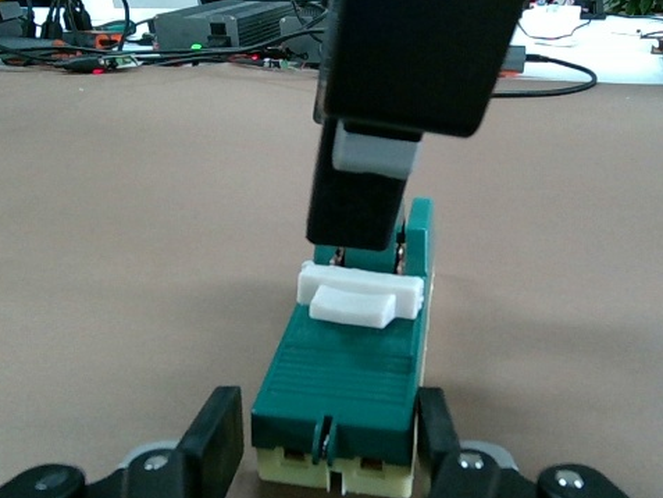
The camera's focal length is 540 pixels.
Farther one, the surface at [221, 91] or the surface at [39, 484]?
surface at [221, 91]
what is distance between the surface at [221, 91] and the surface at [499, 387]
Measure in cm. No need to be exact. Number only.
46
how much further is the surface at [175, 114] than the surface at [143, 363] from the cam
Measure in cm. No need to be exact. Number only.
29
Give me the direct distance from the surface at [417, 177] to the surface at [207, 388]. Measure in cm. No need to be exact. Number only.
21
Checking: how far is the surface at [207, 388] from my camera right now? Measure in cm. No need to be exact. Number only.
19
